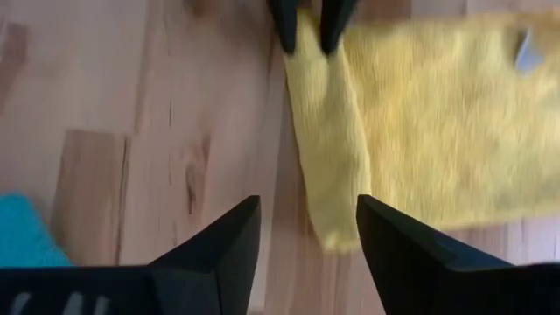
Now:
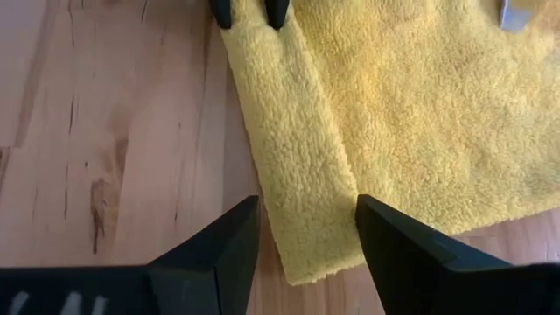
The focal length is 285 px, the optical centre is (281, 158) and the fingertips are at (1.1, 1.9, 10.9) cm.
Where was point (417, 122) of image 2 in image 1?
[424, 144]
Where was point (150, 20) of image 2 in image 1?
[226, 37]
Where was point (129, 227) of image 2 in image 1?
[212, 199]
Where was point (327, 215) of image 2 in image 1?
[350, 204]
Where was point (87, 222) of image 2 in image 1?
[184, 194]
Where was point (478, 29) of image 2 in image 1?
[493, 71]
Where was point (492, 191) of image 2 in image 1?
[467, 203]
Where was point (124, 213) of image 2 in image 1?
[209, 189]
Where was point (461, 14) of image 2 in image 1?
[482, 56]
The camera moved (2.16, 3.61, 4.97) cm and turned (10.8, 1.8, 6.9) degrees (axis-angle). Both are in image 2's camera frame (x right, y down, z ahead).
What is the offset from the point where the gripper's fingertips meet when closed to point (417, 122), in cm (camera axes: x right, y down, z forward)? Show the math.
Same point in image 1: (424, 144)
Lens distortion: small
With the camera's turn undone = (424, 144) rotated by (-10.8, -1.8, -6.9) degrees = (414, 181)
Parallax in y = 181 - 122 = 59 px
Pixels from centre = 181 - 158 = 23 px
Depth = (focal length * move down - pixels from centre * move ahead) / parallax = (285 * 3.61 - 23 * 4.97) / 59 = (1028.85 - 114.31) / 59 = 914.54 / 59 = 15.5 cm
Right of the camera = (x - centre x) * depth / focal length = (417 - 281) * 15.5 / 285 = 7.4 cm
Down from the camera = (y - centre y) * depth / focal length = (122 - 158) * 15.5 / 285 = -2.0 cm
From the fingertips = (right, down, depth) - fingertips = (7.4, -2.0, 15.5) - (1.1, 1.9, 10.9) = (6.3, -3.9, 4.6) cm
Between the fingers? no
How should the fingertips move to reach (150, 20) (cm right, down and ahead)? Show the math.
Same point in image 1: (226, 37)
Lens distortion: small
With the camera's turn undone = (226, 37) rotated by (-10.8, -1.8, -6.9) degrees = (210, 103)
Parallax in y = 103 - 20 = 83 px
Pixels from centre = 103 - 158 = -55 px
Depth = (focal length * move down - pixels from centre * move ahead) / parallax = (285 * 3.61 - (-55) * 4.97) / 83 = (1028.85 - (-273.35)) / 83 = 1302.2 / 83 = 15.7 cm
Right of the camera = (x - centre x) * depth / focal length = (150 - 281) * 15.7 / 285 = -7.2 cm
Down from the camera = (y - centre y) * depth / focal length = (20 - 158) * 15.7 / 285 = -7.6 cm
From the fingertips = (right, down, depth) - fingertips = (-7.2, -7.6, 15.7) - (1.1, 1.9, 10.9) = (-8.3, -9.5, 4.8) cm
Between the fingers? no
